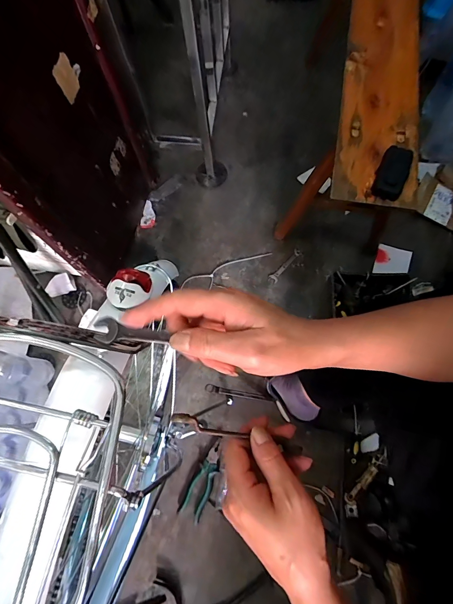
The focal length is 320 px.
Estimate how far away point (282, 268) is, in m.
0.985
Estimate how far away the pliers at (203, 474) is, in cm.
79.4
